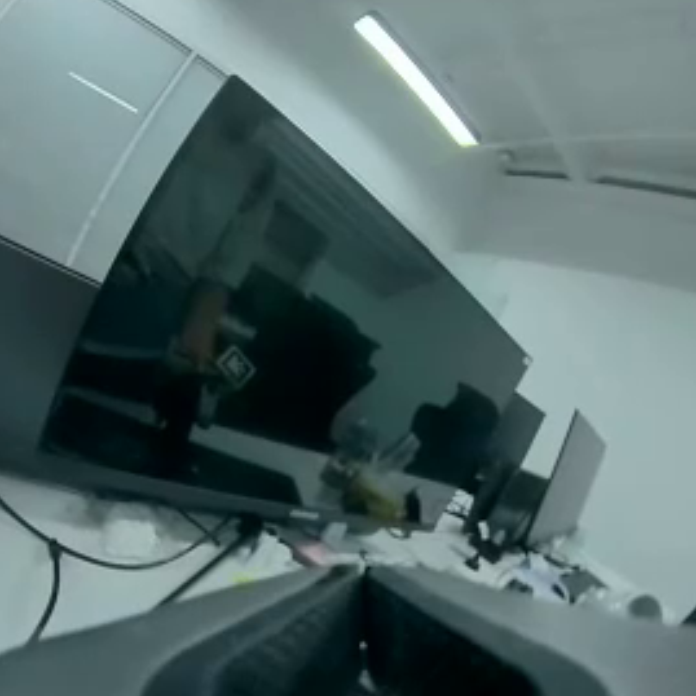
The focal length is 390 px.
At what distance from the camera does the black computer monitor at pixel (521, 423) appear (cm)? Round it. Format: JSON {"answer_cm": 131}
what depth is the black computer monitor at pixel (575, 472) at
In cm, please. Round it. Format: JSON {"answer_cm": 108}
